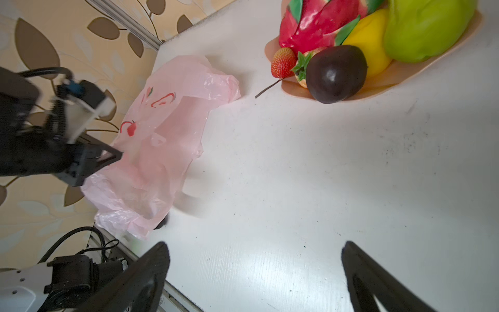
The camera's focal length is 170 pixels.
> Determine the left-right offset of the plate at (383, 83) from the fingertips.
right 6.0 inches
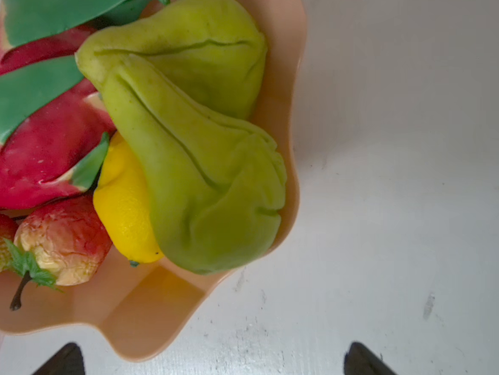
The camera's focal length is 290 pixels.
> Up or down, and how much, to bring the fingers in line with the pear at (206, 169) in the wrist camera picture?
up 1.9 inches
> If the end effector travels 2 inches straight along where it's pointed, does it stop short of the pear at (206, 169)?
no
